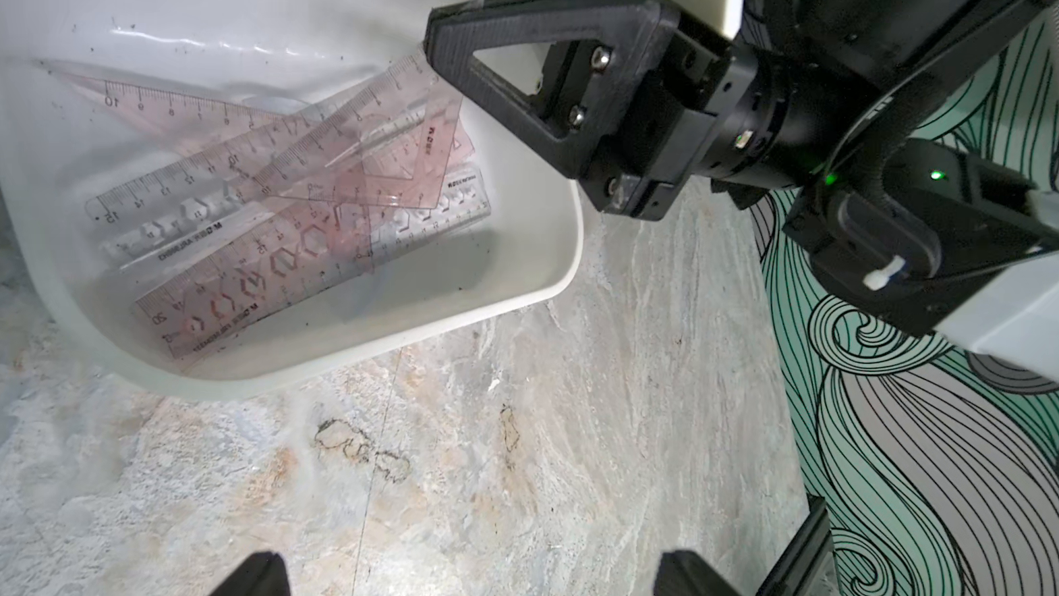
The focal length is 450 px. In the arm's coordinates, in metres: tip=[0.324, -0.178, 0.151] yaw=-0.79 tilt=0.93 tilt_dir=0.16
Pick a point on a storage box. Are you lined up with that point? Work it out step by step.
Storage box: at (562, 269)
Going straight down, the gripper lands at: (276, 500)
Error right in the image ≈ 0.127 m
Error up in the image ≈ 0.112 m
Image right, in the arm's axes = (cos(yaw), sin(yaw)) = (cos(-0.79), sin(-0.79)) = (0.704, -0.710)
Image up, in the arm's axes = (-sin(yaw), cos(yaw)) = (0.710, 0.704)
Move = error right * image right + error up * image up = 0.127 * (0.704, -0.710) + 0.112 * (0.710, 0.704) = (0.169, -0.011) m
New position = tip + move = (0.324, -0.178) + (0.169, -0.011) = (0.493, -0.189) m
Length of the move = sqrt(0.169^2 + (-0.011)^2) = 0.169 m
Lined up (within 0.02 m)? 0.169 >= 0.02, so no
